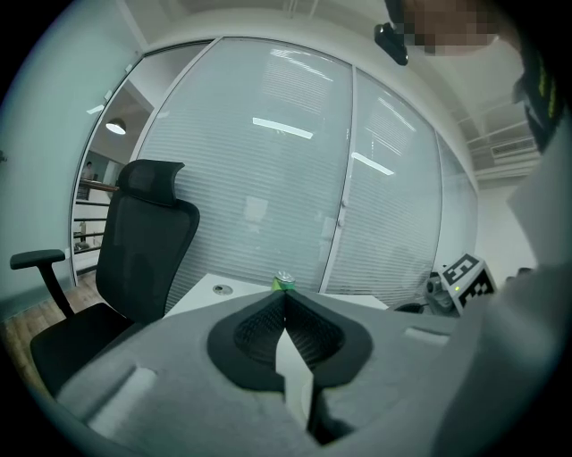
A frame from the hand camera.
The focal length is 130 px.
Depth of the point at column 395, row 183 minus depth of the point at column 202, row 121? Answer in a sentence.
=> How much farther the point at column 395, row 183 is than the point at column 202, row 121 from the camera: 181 mm.
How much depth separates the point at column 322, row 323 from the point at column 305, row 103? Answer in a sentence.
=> The point at column 305, row 103 sits deeper in the scene than the point at column 322, row 323, by 506 mm.
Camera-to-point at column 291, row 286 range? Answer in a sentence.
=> The point at column 291, row 286 has a depth from the camera of 364 mm.
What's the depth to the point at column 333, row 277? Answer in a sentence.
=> In this image, the depth of the point at column 333, row 277 is roughly 622 mm.
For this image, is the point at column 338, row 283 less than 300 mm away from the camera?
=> No
